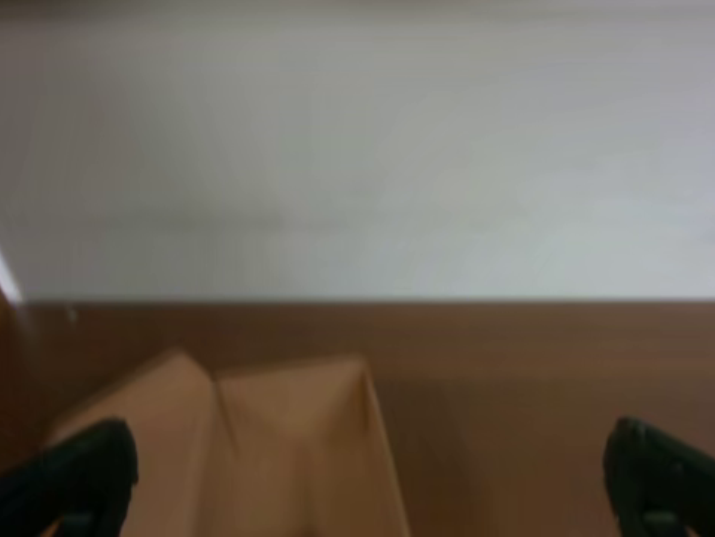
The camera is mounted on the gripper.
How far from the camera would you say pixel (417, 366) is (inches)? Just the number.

22.7

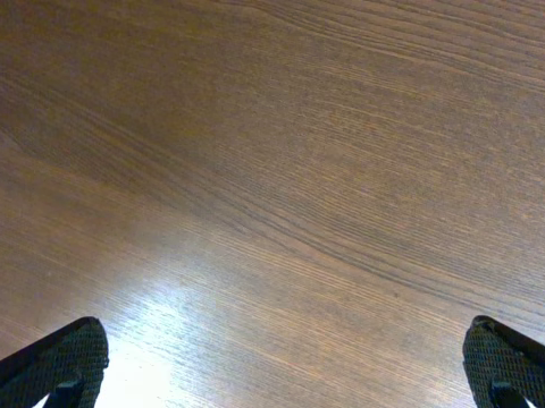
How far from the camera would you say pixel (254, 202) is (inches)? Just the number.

12.3

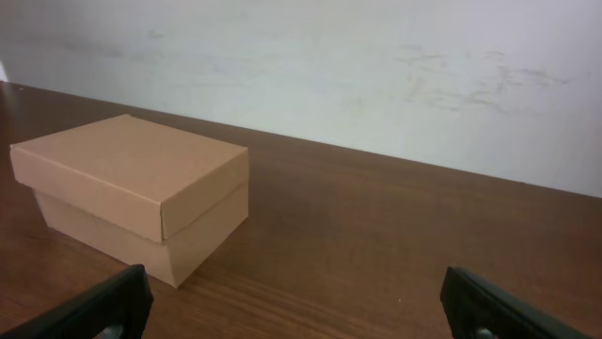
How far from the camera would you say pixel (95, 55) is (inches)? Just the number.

28.5

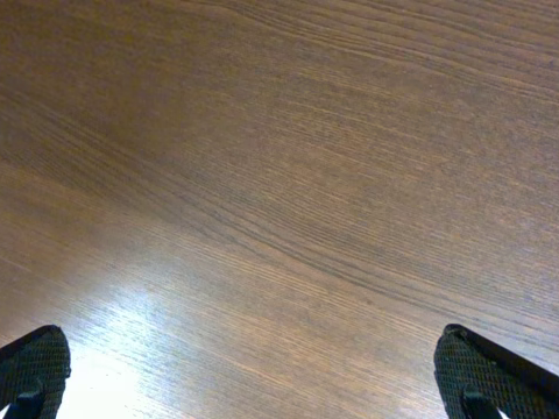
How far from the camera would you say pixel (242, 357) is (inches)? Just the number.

12.9

